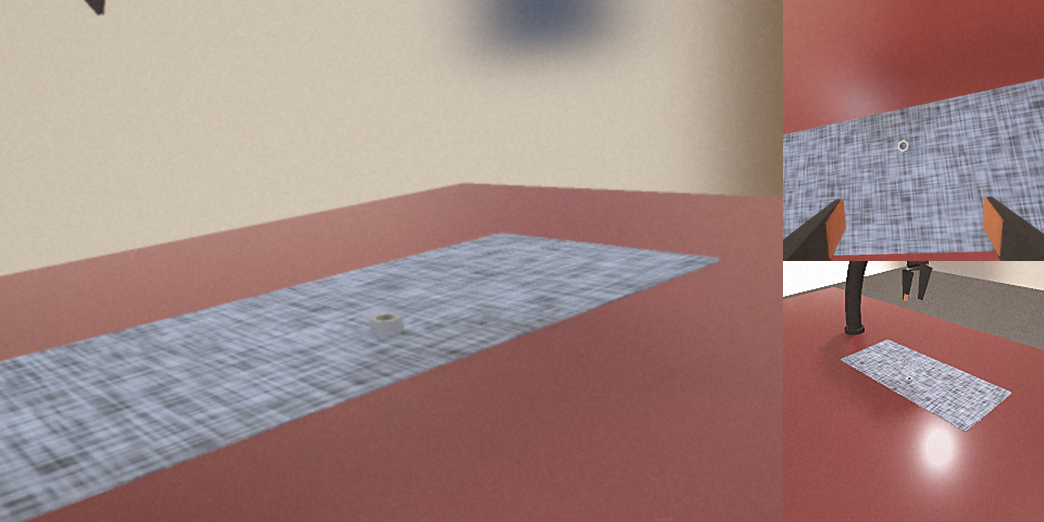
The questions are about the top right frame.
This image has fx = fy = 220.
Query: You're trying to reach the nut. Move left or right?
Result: The lateral correction needed for the nut is to the left.
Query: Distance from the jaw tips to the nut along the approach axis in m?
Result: To be level with the nut, the gripper must still advance 0.260 meters.
